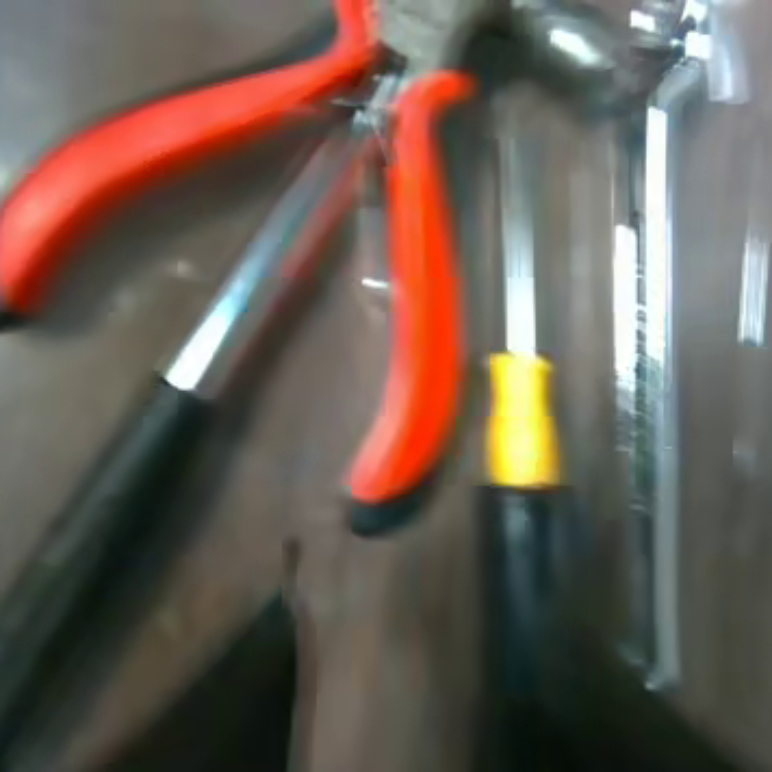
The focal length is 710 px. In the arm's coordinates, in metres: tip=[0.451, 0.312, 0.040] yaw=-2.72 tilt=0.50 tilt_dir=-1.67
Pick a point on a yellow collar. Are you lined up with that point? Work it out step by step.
Yellow collar: pixel (517, 413)
Going straight down, the gripper lands at: (355, 567)
Offset right in the image ≈ 0.032 m
Offset up in the image ≈ 0.030 m
Image right, in the arm's axes = (cos(yaw), sin(yaw)) = (cos(-2.72), sin(-2.72)) = (-0.912, -0.409)
Image up, in the arm's axes = (-sin(yaw), cos(yaw)) = (0.409, -0.912)
Move = offset right · image right + offset up · image up = 0.032 · (-0.912, -0.409) + 0.030 · (0.409, -0.912) = (-0.017, -0.040) m
Target = tip + move = (0.451, 0.312) + (-0.017, -0.040) = (0.434, 0.272) m
Length of the move = √((-0.017)² + (-0.040)²) = 0.043 m
Lined up (within 0.02 m)? 0.043 ≥ 0.02, so no
